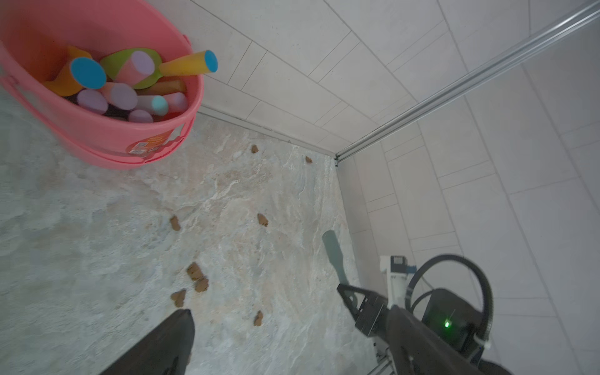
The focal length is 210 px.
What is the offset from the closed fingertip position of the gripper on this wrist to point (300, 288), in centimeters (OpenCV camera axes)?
(2.2, 17.6, 46.4)

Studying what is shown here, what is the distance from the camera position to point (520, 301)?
518 mm

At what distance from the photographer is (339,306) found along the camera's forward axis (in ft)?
2.090

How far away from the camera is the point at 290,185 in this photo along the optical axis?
2.107 ft

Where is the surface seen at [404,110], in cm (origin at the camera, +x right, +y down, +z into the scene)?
(37.2, -27.0, 69.2)

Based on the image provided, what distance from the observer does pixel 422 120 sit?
69.8cm

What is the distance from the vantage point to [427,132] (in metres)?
0.686

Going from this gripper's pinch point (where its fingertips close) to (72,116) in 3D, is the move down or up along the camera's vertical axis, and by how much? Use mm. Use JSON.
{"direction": "up", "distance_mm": 128}

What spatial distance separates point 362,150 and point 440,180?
0.966 ft

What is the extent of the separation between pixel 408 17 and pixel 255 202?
49.0cm

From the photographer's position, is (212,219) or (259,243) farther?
(259,243)

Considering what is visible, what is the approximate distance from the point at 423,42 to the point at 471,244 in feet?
1.681

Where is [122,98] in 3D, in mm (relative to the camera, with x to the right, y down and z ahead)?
(-193, -106, 240)

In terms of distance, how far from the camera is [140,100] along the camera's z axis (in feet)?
0.954

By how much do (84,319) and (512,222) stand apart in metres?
0.899

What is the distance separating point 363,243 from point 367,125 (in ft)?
1.363

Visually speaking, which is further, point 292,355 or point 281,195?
point 281,195

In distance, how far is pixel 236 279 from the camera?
0.453 metres

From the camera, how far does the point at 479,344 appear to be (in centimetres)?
28.0

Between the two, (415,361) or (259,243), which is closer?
(415,361)

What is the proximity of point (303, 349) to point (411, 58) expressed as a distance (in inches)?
27.96

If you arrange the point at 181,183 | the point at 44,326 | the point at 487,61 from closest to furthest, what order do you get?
the point at 44,326 < the point at 181,183 < the point at 487,61

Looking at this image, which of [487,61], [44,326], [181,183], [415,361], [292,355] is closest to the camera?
[415,361]

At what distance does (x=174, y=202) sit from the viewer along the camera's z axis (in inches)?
16.19

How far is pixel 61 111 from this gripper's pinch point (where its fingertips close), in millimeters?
286

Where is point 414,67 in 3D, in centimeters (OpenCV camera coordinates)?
(31.1, -31.0, 53.1)

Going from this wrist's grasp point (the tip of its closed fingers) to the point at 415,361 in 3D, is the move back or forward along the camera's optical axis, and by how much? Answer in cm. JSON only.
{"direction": "back", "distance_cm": 1.9}
